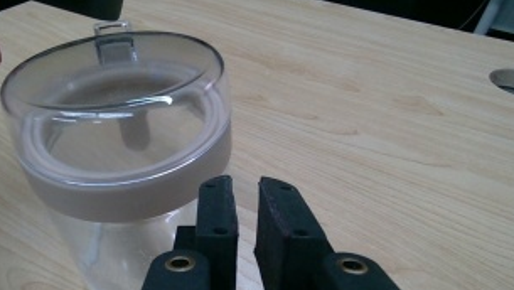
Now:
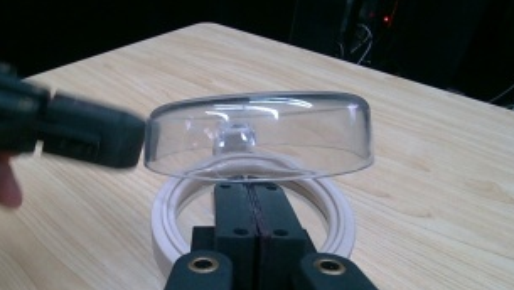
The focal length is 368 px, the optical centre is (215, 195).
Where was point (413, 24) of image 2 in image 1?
out of view
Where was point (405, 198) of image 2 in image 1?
[332, 118]
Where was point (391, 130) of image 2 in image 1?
[325, 55]
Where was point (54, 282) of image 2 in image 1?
out of view
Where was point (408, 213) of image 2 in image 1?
[334, 132]
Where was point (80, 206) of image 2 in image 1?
out of view
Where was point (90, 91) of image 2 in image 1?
[10, 42]
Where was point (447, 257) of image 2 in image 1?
[369, 169]
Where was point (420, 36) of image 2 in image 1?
out of view
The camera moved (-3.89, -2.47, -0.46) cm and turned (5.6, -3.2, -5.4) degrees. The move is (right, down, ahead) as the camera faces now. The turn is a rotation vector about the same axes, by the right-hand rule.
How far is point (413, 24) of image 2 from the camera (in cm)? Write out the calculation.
Match in image 1: out of view, so can't triangulate
Depth by eye ≈ 143.1 cm
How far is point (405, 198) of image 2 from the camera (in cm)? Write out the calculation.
Match in image 1: (332, 118)
Lens distortion: small
Corrected for the turn = (332, 118) rotated by (-5.6, 3.2, 5.4) degrees = (358, 166)
Disparity in x = 358 − 405 = -47 px
Pixels from centre = 358 − 215 = 143 px
Depth = (focal length × move right − pixels from centre × move ahead) ÷ disparity = (368 × (-3.89) − 143 × (-0.46)) ÷ (-47) = (-1431.52 − (-65.78)) ÷ (-47) = -1365.74 ÷ (-47) = 29.1 cm
